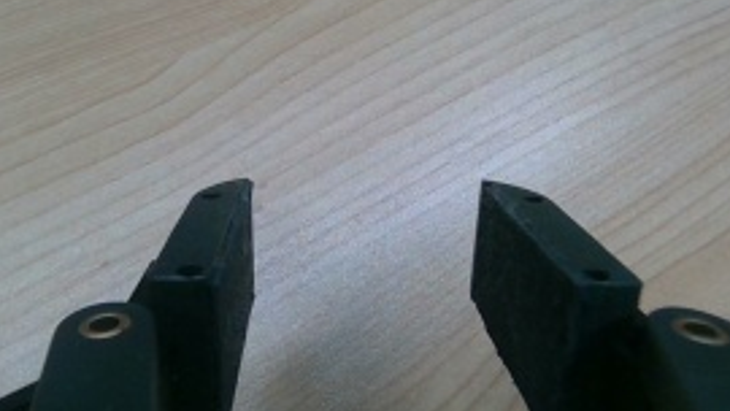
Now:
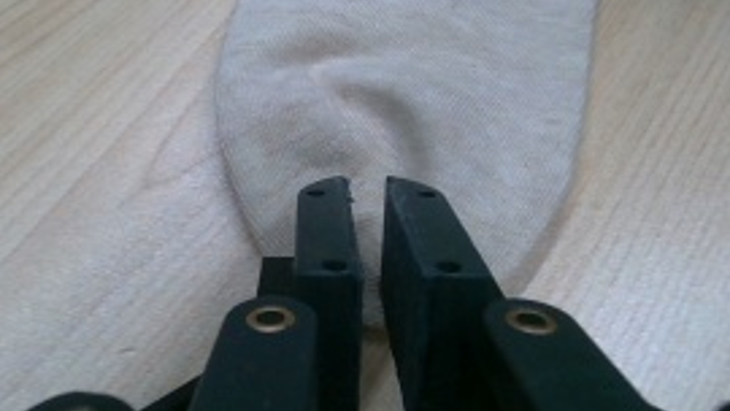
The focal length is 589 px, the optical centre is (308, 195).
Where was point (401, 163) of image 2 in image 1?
out of view
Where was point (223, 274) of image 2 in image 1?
out of view
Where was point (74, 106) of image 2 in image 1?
out of view
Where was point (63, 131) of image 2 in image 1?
out of view
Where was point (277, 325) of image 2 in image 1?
on the gripper
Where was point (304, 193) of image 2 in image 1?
on the gripper
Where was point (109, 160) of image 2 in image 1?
out of view
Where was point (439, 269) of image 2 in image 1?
on the gripper
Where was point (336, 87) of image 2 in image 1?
out of view
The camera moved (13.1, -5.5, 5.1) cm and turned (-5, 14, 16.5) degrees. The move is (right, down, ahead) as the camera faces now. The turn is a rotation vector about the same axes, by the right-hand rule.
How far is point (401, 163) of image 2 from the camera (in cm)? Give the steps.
In image 1: out of view, so can't triangulate
Depth ≈ 10.5 cm
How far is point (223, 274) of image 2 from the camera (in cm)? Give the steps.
In image 1: out of view, so can't triangulate
Depth ≈ 11.4 cm
